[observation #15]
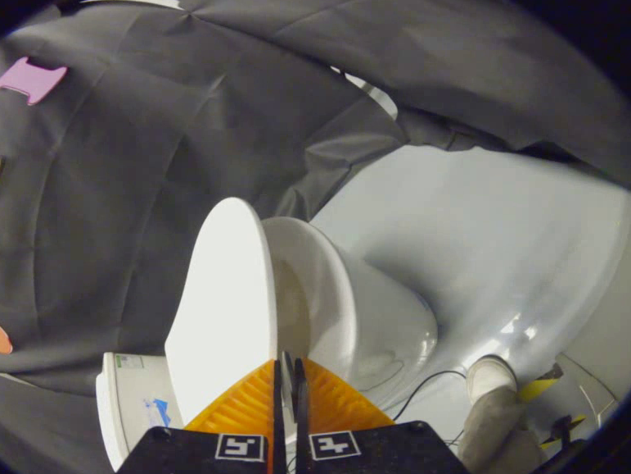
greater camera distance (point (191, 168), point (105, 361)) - Point (191, 168).
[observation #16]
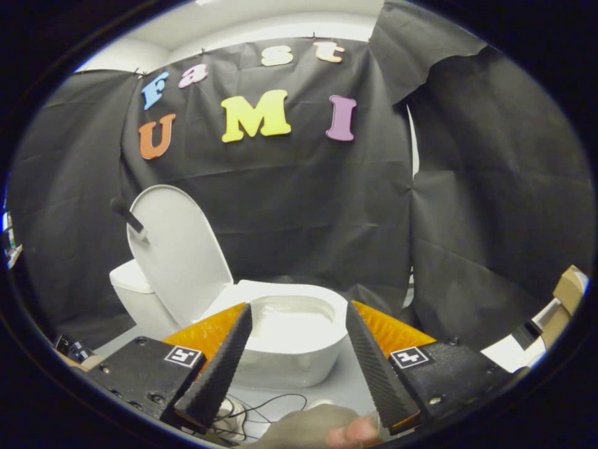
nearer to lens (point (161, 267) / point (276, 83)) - Point (161, 267).
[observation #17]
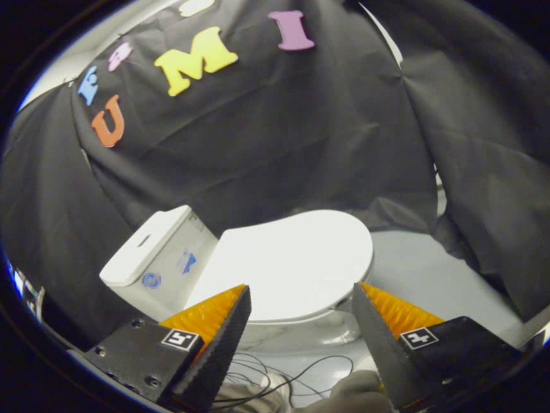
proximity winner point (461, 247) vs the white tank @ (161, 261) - The white tank @ (161, 261).
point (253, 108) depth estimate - 849mm.
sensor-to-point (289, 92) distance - 789mm.
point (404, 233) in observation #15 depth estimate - 725mm.
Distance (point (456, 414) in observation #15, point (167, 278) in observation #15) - 1105mm.
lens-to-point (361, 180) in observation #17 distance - 958mm.
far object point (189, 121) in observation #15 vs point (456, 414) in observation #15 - Point (189, 121) in observation #15.
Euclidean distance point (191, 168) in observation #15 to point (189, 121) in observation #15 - 187mm.
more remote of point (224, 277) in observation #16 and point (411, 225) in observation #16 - Point (411, 225) in observation #16.
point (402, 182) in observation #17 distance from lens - 844mm.
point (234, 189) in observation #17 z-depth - 1122mm.
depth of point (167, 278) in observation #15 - 900mm.
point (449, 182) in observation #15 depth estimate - 668mm.
